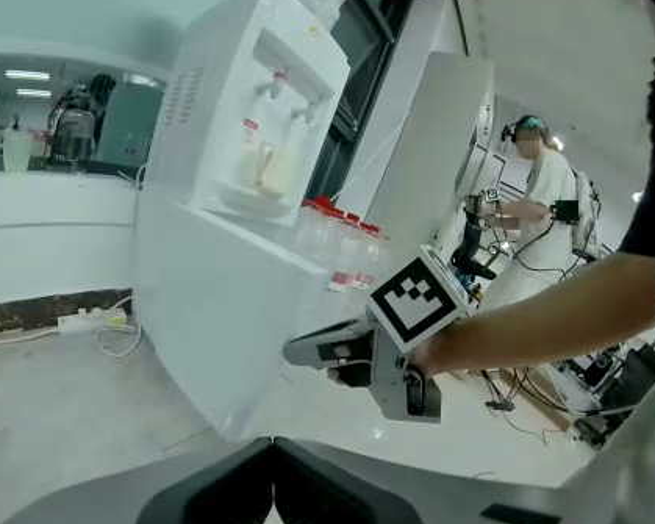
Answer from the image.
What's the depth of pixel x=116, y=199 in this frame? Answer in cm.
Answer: It's roughly 45.9 cm from the lens.
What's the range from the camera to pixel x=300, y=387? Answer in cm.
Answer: It's roughly 62.8 cm from the lens.
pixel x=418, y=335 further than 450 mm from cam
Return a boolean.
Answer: false
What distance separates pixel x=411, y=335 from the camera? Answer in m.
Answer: It's 0.185 m away.
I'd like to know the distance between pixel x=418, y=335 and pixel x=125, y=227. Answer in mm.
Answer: ~692 mm
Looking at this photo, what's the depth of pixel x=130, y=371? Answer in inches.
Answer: It's roughly 15.2 in from the lens.
